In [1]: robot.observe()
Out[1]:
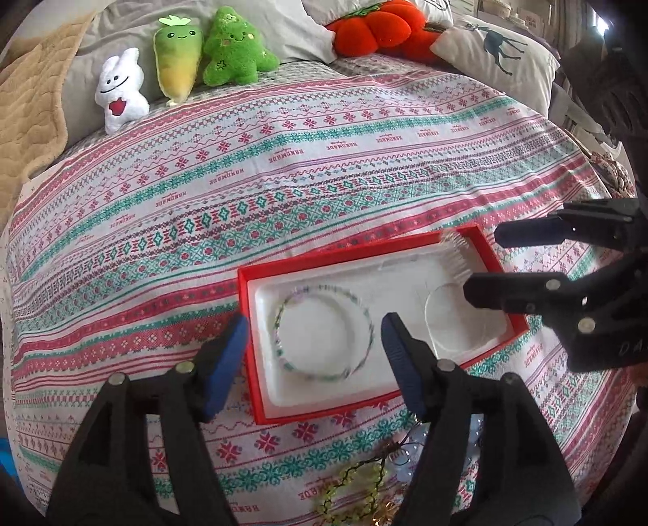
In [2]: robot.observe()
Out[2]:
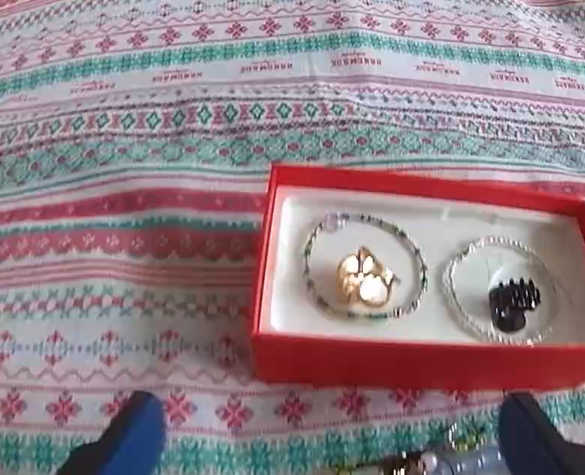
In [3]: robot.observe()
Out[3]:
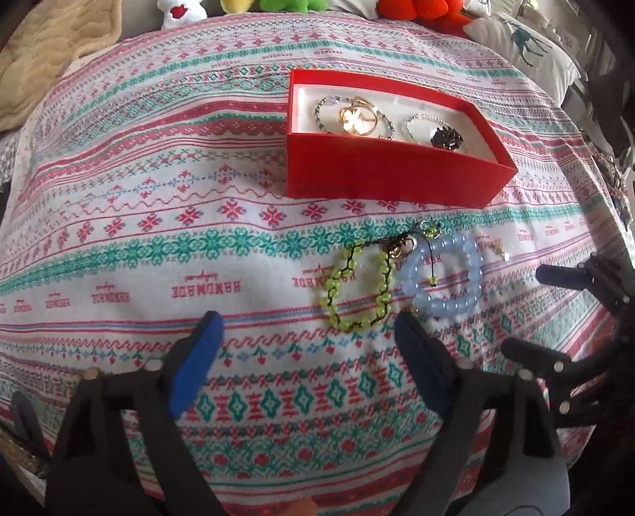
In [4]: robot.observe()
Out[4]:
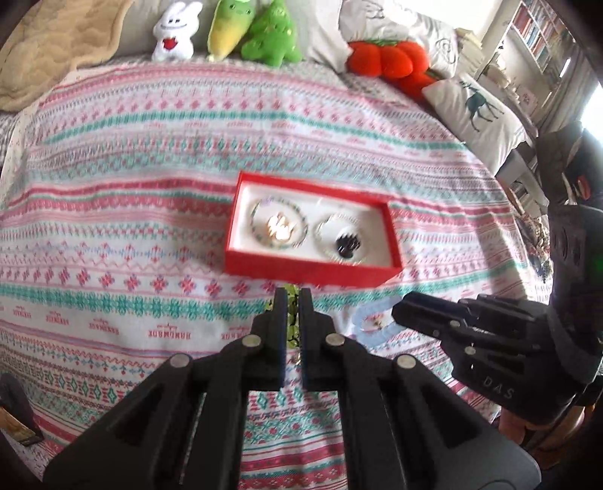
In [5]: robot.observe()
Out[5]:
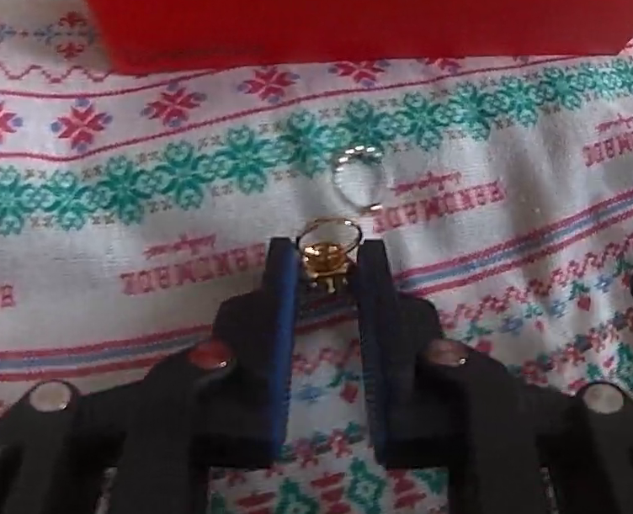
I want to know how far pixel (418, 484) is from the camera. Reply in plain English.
The distance from the camera to pixel (418, 484) is 4.8 inches.
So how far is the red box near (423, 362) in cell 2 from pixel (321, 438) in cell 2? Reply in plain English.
A straight line from the red box near (423, 362) in cell 2 to pixel (321, 438) in cell 2 would be 2.4 inches long.
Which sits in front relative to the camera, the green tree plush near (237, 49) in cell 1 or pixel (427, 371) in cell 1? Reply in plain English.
The green tree plush near (237, 49) in cell 1 and pixel (427, 371) in cell 1 differ in depth, and the closer of them is pixel (427, 371) in cell 1.
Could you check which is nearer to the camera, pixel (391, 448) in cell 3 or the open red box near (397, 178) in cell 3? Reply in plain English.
Of the open red box near (397, 178) in cell 3 and pixel (391, 448) in cell 3, the one nearer the lens is pixel (391, 448) in cell 3.
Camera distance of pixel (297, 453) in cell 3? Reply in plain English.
Pixel (297, 453) in cell 3 sits 3.6 inches from the camera.
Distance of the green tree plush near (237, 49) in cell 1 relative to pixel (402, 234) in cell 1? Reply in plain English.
The vector from pixel (402, 234) in cell 1 to the green tree plush near (237, 49) in cell 1 has a length of 18.4 inches.
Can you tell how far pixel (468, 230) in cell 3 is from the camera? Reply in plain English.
Pixel (468, 230) in cell 3 is at a depth of 6.6 inches.
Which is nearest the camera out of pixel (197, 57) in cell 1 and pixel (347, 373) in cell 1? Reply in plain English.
Comparing pixel (197, 57) in cell 1 and pixel (347, 373) in cell 1, the smaller distance from the camera belongs to pixel (347, 373) in cell 1.
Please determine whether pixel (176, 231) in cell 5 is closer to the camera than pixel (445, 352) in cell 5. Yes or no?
no
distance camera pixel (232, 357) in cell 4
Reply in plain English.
The z-distance from the camera to pixel (232, 357) in cell 4 is 2.8 inches.
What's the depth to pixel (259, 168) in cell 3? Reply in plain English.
The estimated depth of pixel (259, 168) in cell 3 from the camera is 6.7 inches.
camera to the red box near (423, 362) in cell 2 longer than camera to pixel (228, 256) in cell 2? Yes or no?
no
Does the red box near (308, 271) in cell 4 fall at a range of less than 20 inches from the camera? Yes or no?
yes
